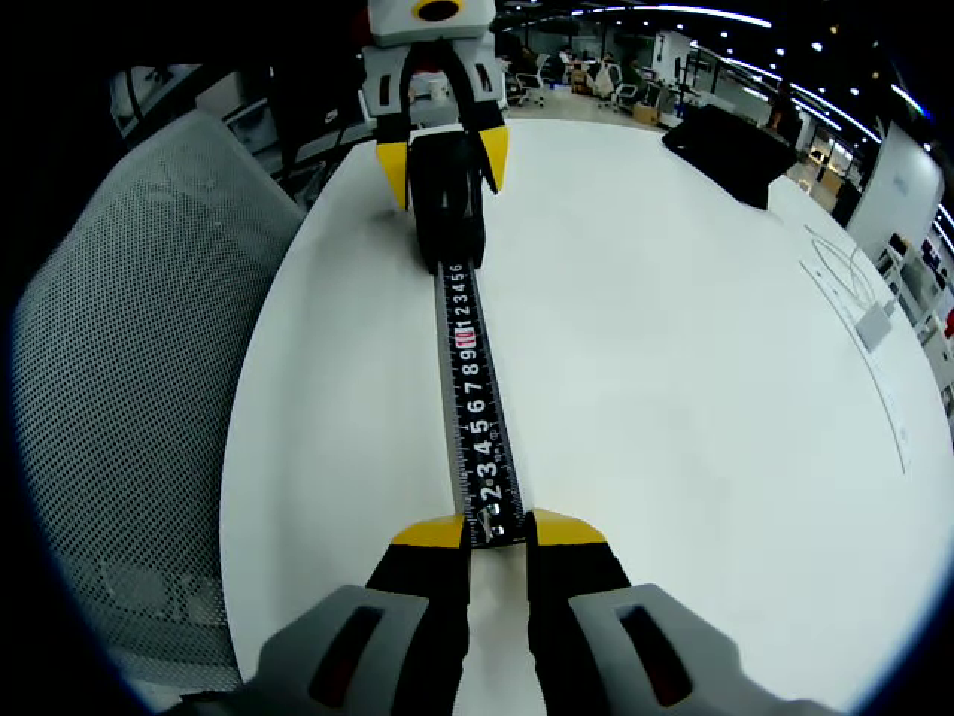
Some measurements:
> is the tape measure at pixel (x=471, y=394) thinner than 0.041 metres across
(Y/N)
Y.
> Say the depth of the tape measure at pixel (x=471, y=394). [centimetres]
About 14.7 centimetres.
